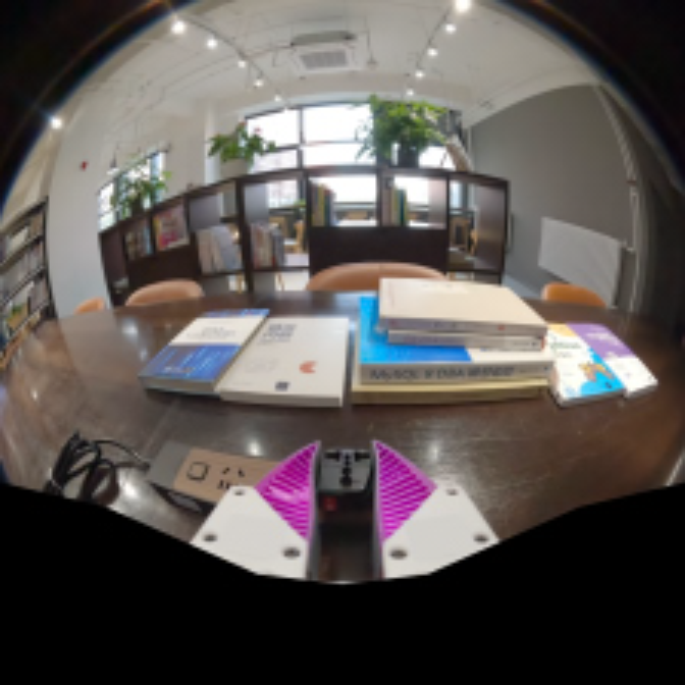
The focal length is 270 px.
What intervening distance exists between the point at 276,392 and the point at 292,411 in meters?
0.029

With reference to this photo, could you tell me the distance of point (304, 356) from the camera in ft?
1.256

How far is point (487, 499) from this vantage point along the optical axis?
0.183m

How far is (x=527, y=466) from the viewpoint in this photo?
8.01 inches

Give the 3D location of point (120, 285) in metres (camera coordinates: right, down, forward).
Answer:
(-1.992, -0.500, 1.713)

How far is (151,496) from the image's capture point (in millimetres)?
179

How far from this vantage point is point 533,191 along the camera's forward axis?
8.784ft

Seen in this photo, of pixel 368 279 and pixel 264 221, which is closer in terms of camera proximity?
pixel 368 279

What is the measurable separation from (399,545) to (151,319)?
0.780 metres

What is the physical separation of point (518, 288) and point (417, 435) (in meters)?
4.158

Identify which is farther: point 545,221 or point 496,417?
point 545,221

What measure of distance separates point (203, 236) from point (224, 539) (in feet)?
6.140

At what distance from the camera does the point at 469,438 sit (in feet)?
0.825

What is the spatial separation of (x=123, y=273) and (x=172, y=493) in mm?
2713

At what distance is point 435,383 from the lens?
300mm

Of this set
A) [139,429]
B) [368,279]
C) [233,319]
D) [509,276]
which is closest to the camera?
[139,429]

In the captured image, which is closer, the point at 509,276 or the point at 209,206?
the point at 209,206

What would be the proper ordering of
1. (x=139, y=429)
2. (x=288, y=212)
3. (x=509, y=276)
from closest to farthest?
(x=139, y=429) → (x=509, y=276) → (x=288, y=212)

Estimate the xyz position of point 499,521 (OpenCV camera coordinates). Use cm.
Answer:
(13.6, 15.6, 15.9)

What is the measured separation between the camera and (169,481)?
172mm

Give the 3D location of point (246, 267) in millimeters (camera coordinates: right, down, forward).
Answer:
(-597, -457, 1532)

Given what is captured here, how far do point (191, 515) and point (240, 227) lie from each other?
1.579m

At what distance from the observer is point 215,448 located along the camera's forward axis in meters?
0.251
